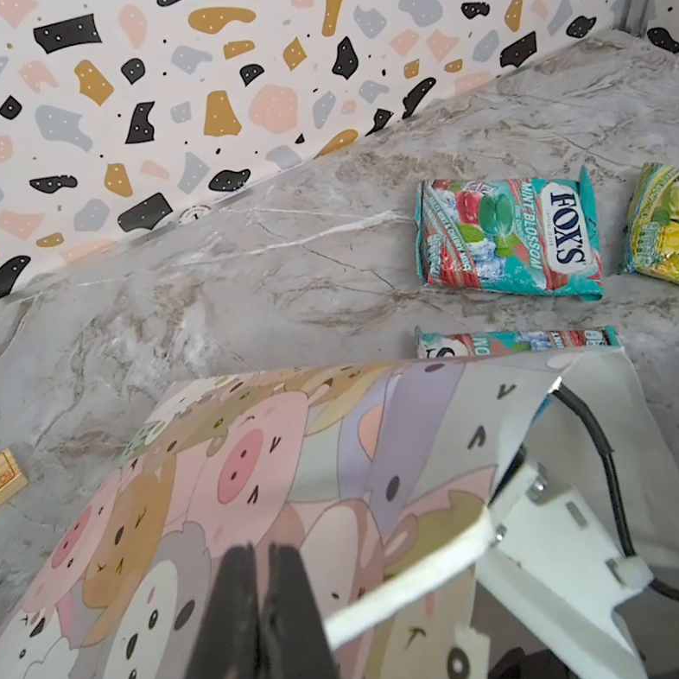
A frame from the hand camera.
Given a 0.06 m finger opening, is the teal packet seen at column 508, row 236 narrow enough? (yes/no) no
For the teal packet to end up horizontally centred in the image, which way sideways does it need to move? left
